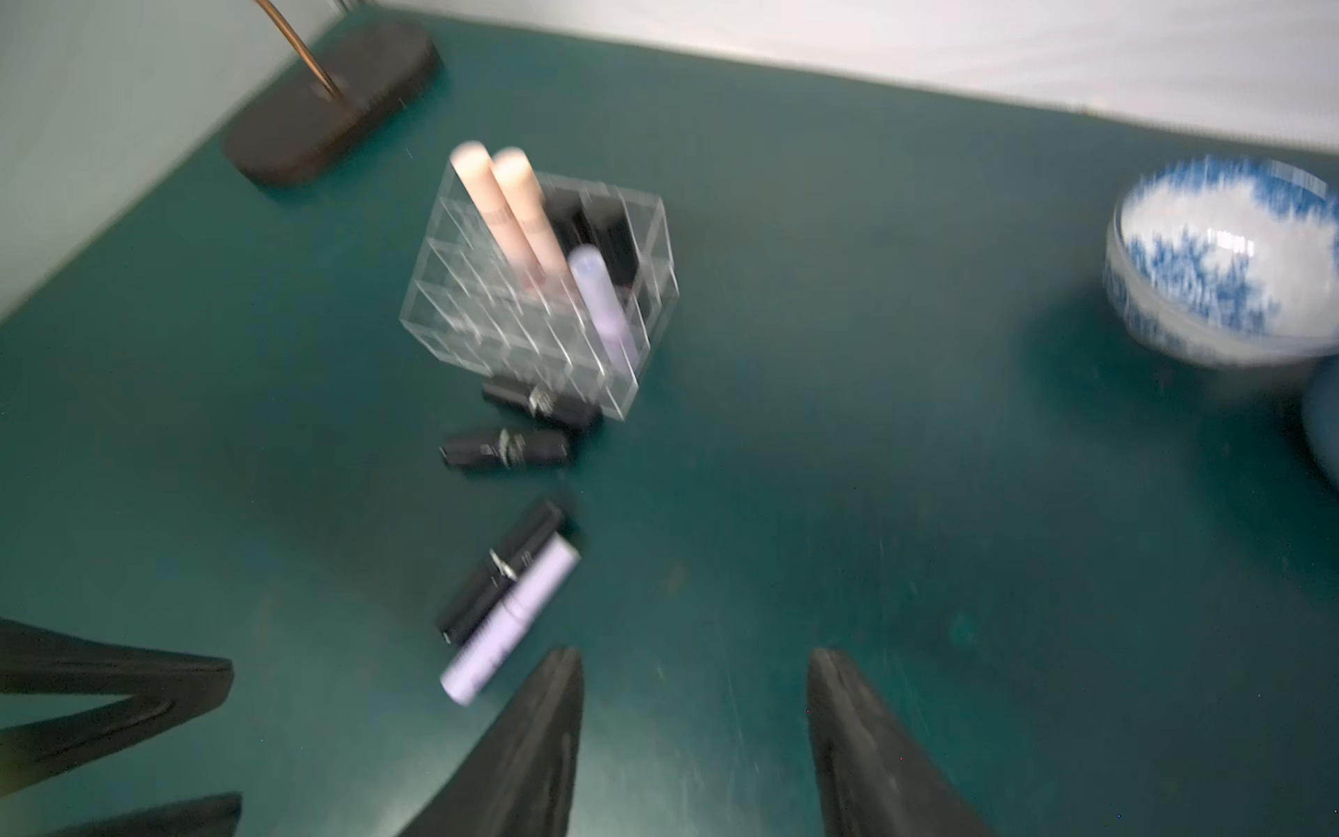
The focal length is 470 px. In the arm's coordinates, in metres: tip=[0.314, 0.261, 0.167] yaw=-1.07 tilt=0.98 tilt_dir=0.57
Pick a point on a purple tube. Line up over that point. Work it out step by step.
Purple tube: at (467, 675)
Going straight down, the gripper lands at: (719, 687)
Error right in the image ≈ -0.125 m
Error up in the image ≈ 0.003 m
Image right, in the arm's axes = (cos(yaw), sin(yaw)) = (cos(-1.07), sin(-1.07)) = (0.480, -0.877)
Image up, in the arm's axes = (-sin(yaw), cos(yaw)) = (0.877, 0.480)
Move = error right × image right + error up × image up = -0.125 × (0.480, -0.877) + 0.003 × (0.877, 0.480) = (-0.057, 0.111) m
New position = tip + move = (0.314, 0.261) + (-0.057, 0.111) = (0.257, 0.372) m
Distance to move = √((-0.057)² + 0.111²) = 0.125 m
Already lined up (within 0.02 m)? 0.125 ≥ 0.02, so no
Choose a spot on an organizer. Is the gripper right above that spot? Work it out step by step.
Organizer: at (499, 323)
Going straight down, the gripper lands at: (719, 687)
Error right in the image ≈ -0.149 m
Error up in the image ≈ 0.211 m
Image right, in the arm's axes = (cos(yaw), sin(yaw)) = (cos(-1.07), sin(-1.07)) = (0.480, -0.877)
Image up, in the arm's axes = (-sin(yaw), cos(yaw)) = (0.877, 0.480)
Move = error right × image right + error up × image up = -0.149 × (0.480, -0.877) + 0.211 × (0.877, 0.480) = (0.114, 0.232) m
New position = tip + move = (0.314, 0.261) + (0.114, 0.232) = (0.428, 0.493) m
Distance to move = √(0.114² + 0.232²) = 0.258 m
Lined up (within 0.02 m)? 0.258 ≥ 0.02, so no
